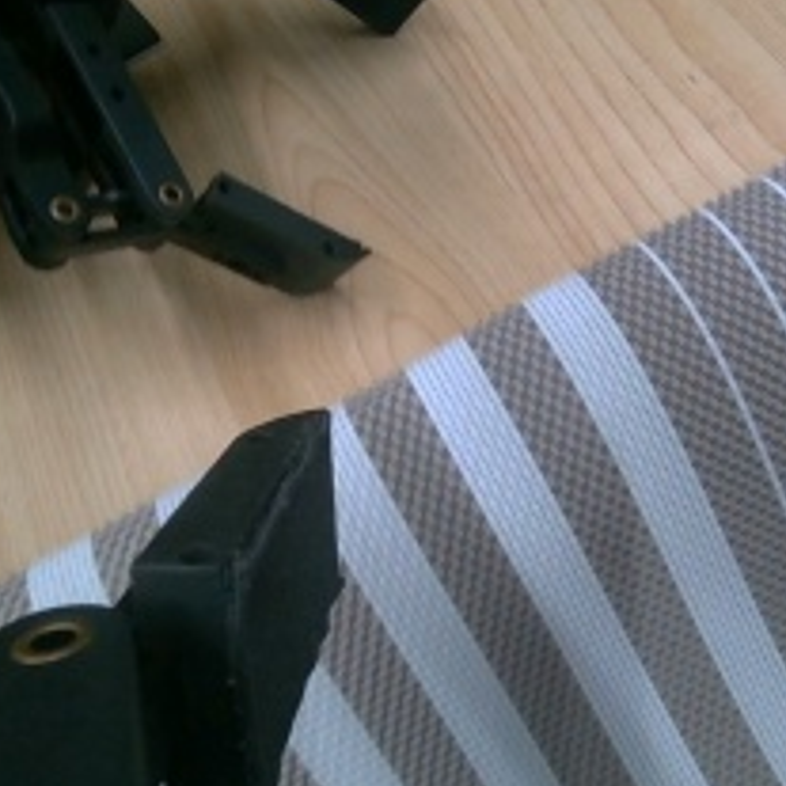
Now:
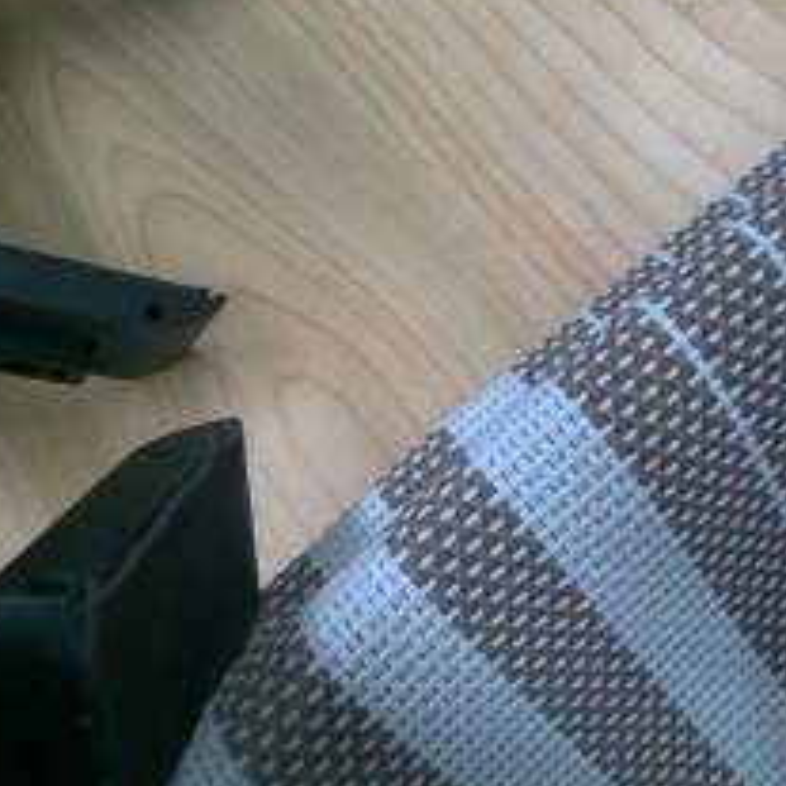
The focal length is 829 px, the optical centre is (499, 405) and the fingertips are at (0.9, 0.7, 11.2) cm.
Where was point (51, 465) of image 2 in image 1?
[225, 342]
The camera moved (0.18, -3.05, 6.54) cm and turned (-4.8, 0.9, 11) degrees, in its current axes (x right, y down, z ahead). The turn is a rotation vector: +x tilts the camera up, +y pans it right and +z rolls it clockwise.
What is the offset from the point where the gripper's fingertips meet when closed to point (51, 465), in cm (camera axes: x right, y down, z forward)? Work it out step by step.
Match in image 1: (225, 342)
Lens distortion: small
Corrected for the turn = (225, 342) rotated by (4.8, -0.9, -11) degrees = (195, 327)
Shift in x = 195 - 51 = 144 px
Pixels from centre = 195 - 499 = -304 px
Depth = (focal length * move right - pixels from centre * move ahead) / shift = (829 * 0.18 - (-304) * 6.54) / 144 = (149.22 - (-1988.16)) / 144 = 2137.38 / 144 = 14.8 cm
Right of the camera = (x - centre x) * depth / focal length = (51 - 499) * 14.8 / 829 = -8.0 cm
Down from the camera = (y - centre y) * depth / focal length = (465 - 405) * 14.8 / 829 = 1.1 cm
From the fingertips = (right, down, depth) - fingertips = (-8.0, 1.1, 14.8) - (0.9, 0.7, 11.2) = (-8.9, 0.4, 3.6) cm
If I closed now, would that point be between the fingertips? no
